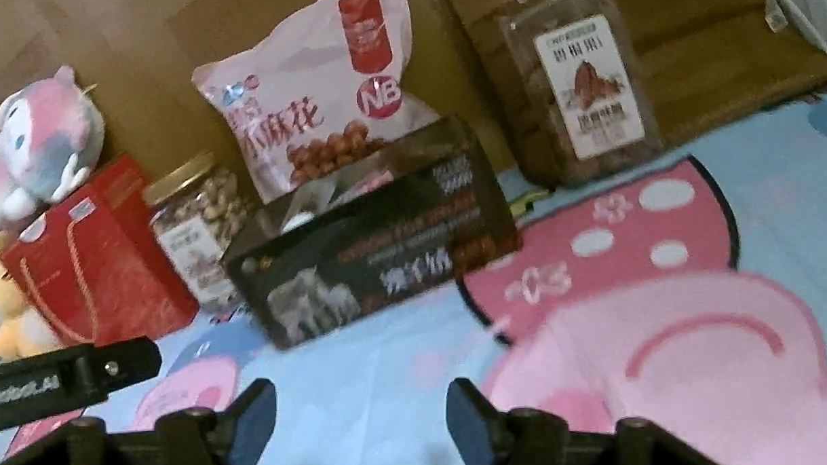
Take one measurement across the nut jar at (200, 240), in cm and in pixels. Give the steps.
Actual size ≈ 9.7 cm
Endpoints: (170, 259), (250, 209)
Size in the image = √((250 - 170)² + (259 - 209)²) = 94 px
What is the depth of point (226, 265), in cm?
34.8
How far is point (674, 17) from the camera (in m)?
0.386
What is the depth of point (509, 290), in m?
0.299
